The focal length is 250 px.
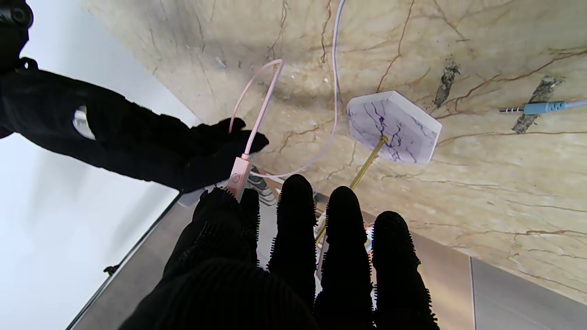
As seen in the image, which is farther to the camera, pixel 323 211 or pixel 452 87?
pixel 323 211

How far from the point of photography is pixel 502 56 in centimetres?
14.6

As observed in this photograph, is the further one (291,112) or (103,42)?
(103,42)

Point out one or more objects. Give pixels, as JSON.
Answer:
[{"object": "pink inline remote", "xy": [238, 172]}]

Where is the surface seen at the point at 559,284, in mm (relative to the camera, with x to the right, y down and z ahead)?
(339, 137, 303)

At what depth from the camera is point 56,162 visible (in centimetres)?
128.3

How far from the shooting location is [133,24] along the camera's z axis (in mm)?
478

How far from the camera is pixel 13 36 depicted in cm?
16.7

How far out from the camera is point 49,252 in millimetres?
1389

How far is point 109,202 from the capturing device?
1.479 m

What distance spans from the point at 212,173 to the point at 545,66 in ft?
0.706

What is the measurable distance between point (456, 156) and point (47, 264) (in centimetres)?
198.5

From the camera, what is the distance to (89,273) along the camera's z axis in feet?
5.053

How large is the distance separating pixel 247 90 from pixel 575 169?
0.381 metres

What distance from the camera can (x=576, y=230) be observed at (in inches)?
8.52

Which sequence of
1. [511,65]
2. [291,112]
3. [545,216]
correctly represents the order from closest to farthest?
[511,65]
[545,216]
[291,112]

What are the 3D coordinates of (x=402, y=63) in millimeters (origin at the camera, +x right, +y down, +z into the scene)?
(89, -84, 191)

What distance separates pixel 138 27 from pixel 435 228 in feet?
2.095
